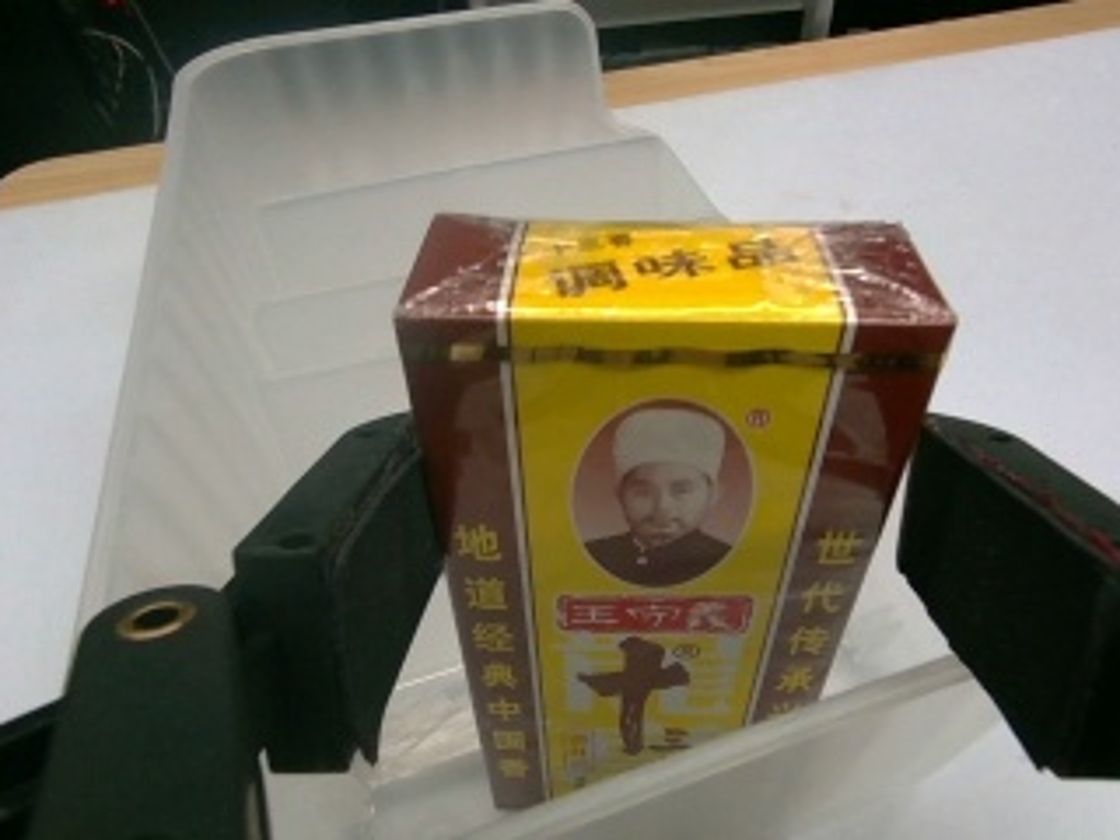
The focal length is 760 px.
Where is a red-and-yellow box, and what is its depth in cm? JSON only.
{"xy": [673, 376], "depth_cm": 7.8}
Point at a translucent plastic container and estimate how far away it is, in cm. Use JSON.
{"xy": [365, 127], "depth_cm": 24.3}
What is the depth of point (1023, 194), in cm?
32.7
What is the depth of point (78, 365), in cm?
26.0
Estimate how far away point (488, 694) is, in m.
0.112
